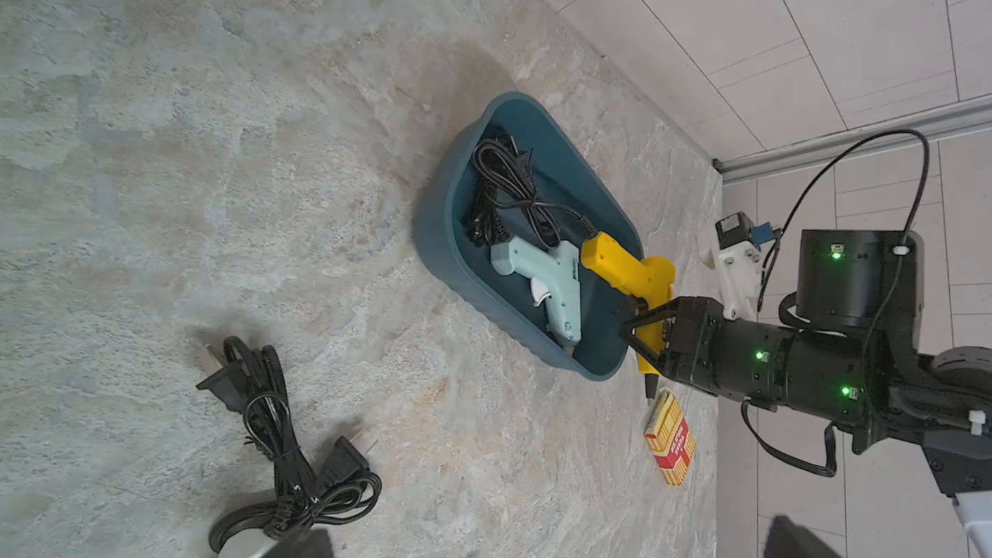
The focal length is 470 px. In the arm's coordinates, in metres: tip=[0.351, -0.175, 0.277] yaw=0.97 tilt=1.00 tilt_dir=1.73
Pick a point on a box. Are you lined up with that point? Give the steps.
Box: at (440, 230)
Going straight down, the gripper lands at: (204, 423)
Offset right in the picture ≈ 0.121 m
Offset up in the picture ≈ 0.118 m
Picture right, in the arm's axes = (cos(yaw), sin(yaw)) = (cos(0.97), sin(0.97)) = (0.565, 0.825)
Picture up, in the arm's axes = (-sin(yaw), cos(yaw)) = (-0.825, 0.565)
Move = offset right * picture right + offset up * picture up = 0.121 * (0.565, 0.825) + 0.118 * (-0.825, 0.565) = (-0.029, 0.166) m
Target = tip + move = (0.351, -0.175) + (-0.029, 0.166) = (0.322, -0.009) m
Length of the move = sqrt((-0.029)^2 + 0.166^2) = 0.169 m
Lined up (within 0.02 m)? 0.169 >= 0.02, so no
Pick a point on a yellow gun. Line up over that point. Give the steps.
Yellow gun: at (626, 270)
Going straight down, the gripper lands at: (204, 423)
Offset right in the picture ≈ 0.307 m
Offset up in the picture ≈ 0.107 m
Picture right, in the arm's axes = (cos(yaw), sin(yaw)) = (cos(0.97), sin(0.97)) = (0.565, 0.825)
Picture up, in the arm's axes = (-sin(yaw), cos(yaw)) = (-0.825, 0.565)
Move = offset right * picture right + offset up * picture up = 0.307 * (0.565, 0.825) + 0.107 * (-0.825, 0.565) = (0.085, 0.314) m
Target = tip + move = (0.351, -0.175) + (0.085, 0.314) = (0.436, 0.139) m
Length of the move = sqrt(0.085^2 + 0.314^2) = 0.325 m
Lined up before moving (within 0.02 m)? 0.325 >= 0.02, so no
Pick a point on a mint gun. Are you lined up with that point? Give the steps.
Mint gun: at (548, 277)
Going straight down, the gripper lands at: (204, 423)
Offset right in the picture ≈ 0.253 m
Offset up in the picture ≈ 0.101 m
Picture right, in the arm's axes = (cos(yaw), sin(yaw)) = (cos(0.97), sin(0.97)) = (0.565, 0.825)
Picture up, in the arm's axes = (-sin(yaw), cos(yaw)) = (-0.825, 0.565)
Move = offset right * picture right + offset up * picture up = 0.253 * (0.565, 0.825) + 0.101 * (-0.825, 0.565) = (0.060, 0.266) m
Target = tip + move = (0.351, -0.175) + (0.060, 0.266) = (0.411, 0.091) m
Length of the move = sqrt(0.060^2 + 0.266^2) = 0.273 m
Lined up (within 0.02 m)? 0.273 >= 0.02, so no
